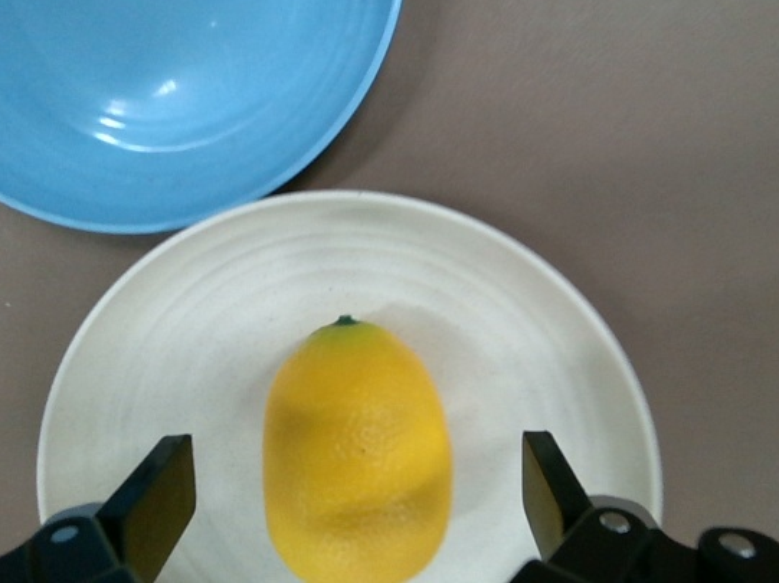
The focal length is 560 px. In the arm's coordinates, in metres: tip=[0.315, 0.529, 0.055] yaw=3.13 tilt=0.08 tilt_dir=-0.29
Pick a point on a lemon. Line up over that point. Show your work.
Lemon: pixel (357, 451)
Where the gripper would land: (359, 440)
Gap right in the picture ≈ 0.000 m
Gap up in the picture ≈ -0.004 m
Picture right, in the arm's axes = (cos(yaw), sin(yaw)) = (cos(3.13), sin(3.13)) = (-1.000, 0.012)
Picture up, in the arm's axes = (-sin(yaw), cos(yaw)) = (-0.012, -1.000)
Move = gap right * picture right + gap up * picture up = 0.000 * (-1.000, 0.012) + (-0.004) * (-0.012, -1.000) = (0.000, 0.004) m
Target = tip + move = (0.315, 0.529) + (0.000, 0.004) = (0.315, 0.533) m
Distance to move = sqrt(0.000^2 + 0.004^2) = 0.004 m
Lined up before moving (within 0.02 m)? 0.004 < 0.02, so yes
